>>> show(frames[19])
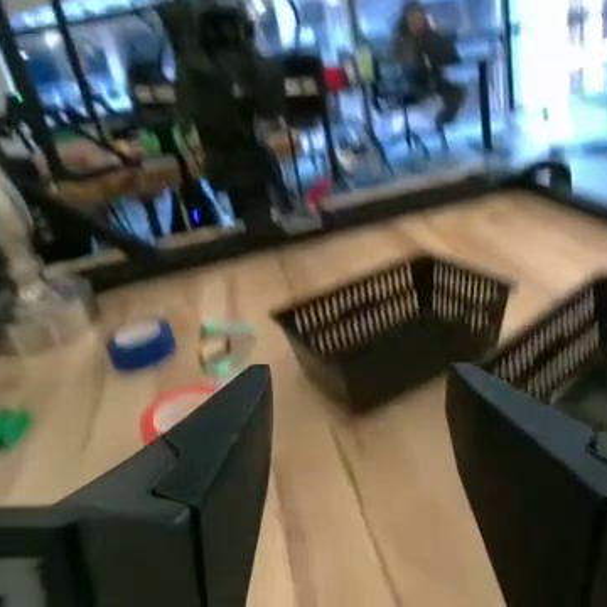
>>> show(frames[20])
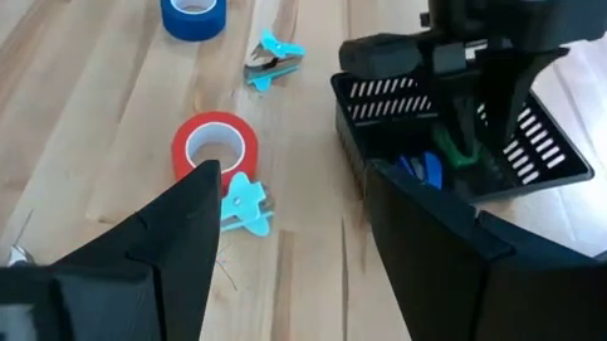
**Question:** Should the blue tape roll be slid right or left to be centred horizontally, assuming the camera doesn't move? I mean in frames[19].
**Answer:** Right

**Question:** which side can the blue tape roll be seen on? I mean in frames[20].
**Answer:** Left

